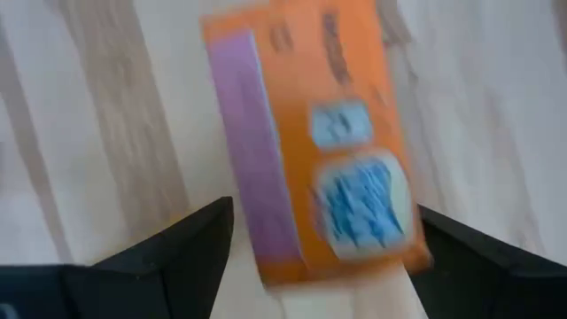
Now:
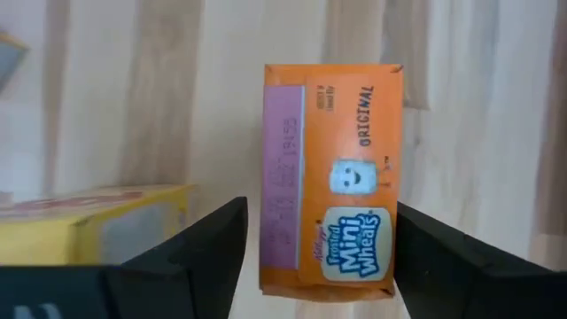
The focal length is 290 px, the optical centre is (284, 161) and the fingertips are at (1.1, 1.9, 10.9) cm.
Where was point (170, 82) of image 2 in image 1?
[140, 119]
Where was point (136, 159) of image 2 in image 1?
[138, 208]
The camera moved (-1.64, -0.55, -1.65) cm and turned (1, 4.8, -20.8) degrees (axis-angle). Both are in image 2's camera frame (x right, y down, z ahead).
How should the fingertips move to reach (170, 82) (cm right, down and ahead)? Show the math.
In image 1: (140, 119)
Lens distortion: small
Without the rotation = (140, 119) rotated by (-1, -4.8, 20.8) degrees = (134, 68)
Parallax in x = 134 - 170 = -36 px
Pixels from centre = 134 - 284 = -150 px
Depth = (focal length * move right - pixels from centre * move ahead) / parallax = (290 * (-1.64) - (-150) * (-1.65)) / (-36) = (-475.6 - 247.5) / (-36) = -723.1 / (-36) = 20.1 cm
Right of the camera = (x - centre x) * depth / focal length = (170 - 284) * 20.1 / 290 = -7.9 cm
Down from the camera = (y - centre y) * depth / focal length = (82 - 161) * 20.1 / 290 = -5.5 cm
Offset = (right, down, depth) - fingertips = (-7.9, -5.5, 20.1) - (1.1, 1.9, 10.9) = (-9.0, -7.4, 9.2) cm
If I closed now, would that point be between the fingertips? no
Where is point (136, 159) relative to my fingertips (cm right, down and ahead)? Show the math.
In image 1: (138, 208)
Lens distortion: small
Without the rotation = (138, 208) rotated by (-1, -4.8, 20.8) degrees = (98, 153)
Parallax in x = 98 - 136 = -38 px
Pixels from centre = 98 - 284 = -186 px
Depth = (focal length * move right - pixels from centre * move ahead) / parallax = (290 * (-1.64) - (-186) * (-1.65)) / (-38) = (-475.6 - 306.9) / (-38) = -782.5 / (-38) = 20.6 cm
Right of the camera = (x - centre x) * depth / focal length = (136 - 284) * 20.6 / 290 = -10.5 cm
Down from the camera = (y - centre y) * depth / focal length = (159 - 161) * 20.6 / 290 = -0.1 cm
Offset = (right, down, depth) - fingertips = (-10.5, -0.1, 20.6) - (1.1, 1.9, 10.9) = (-11.6, -2.0, 9.7) cm
If I closed now, would that point be between the fingertips? no
